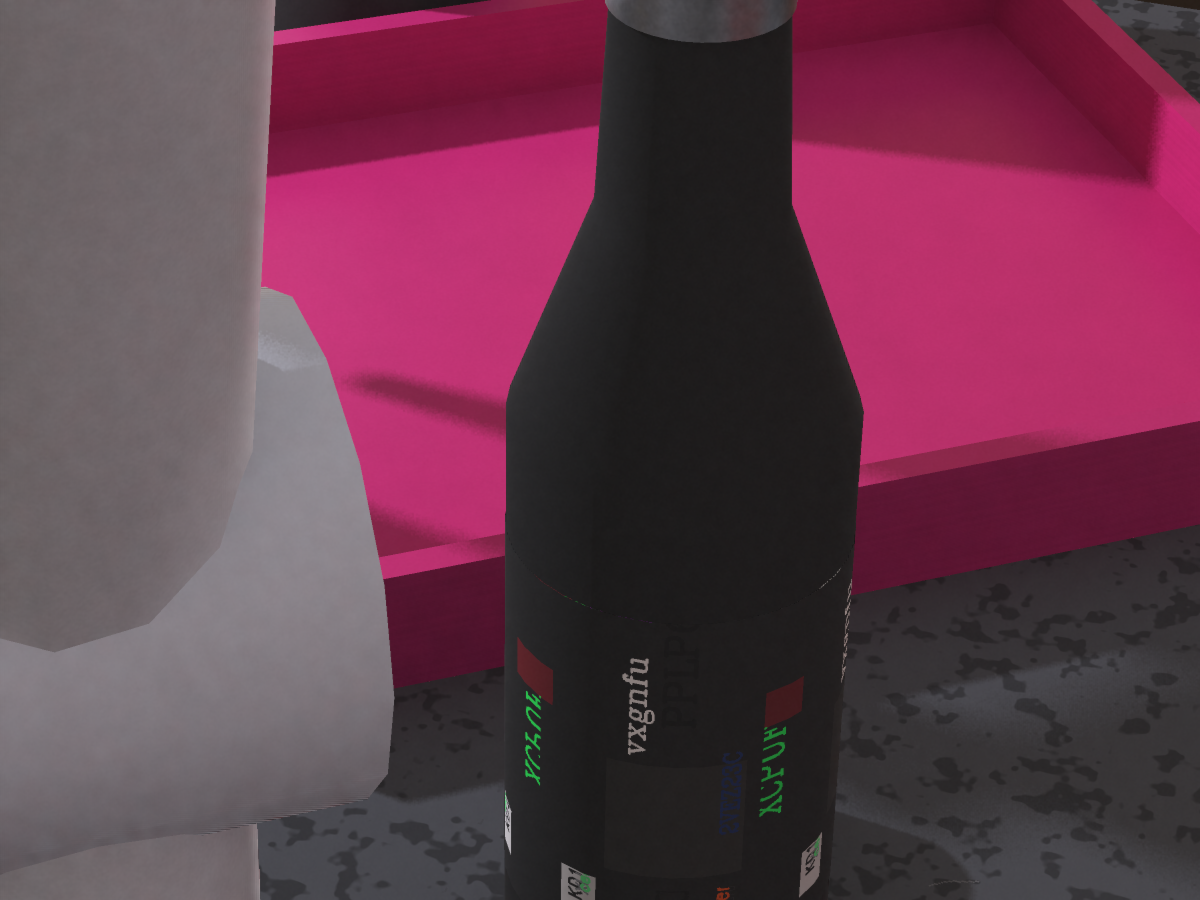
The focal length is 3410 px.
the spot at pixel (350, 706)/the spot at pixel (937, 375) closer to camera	spot at pixel (350, 706)
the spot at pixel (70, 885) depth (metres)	0.46
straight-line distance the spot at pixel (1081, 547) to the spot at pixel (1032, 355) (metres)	0.08
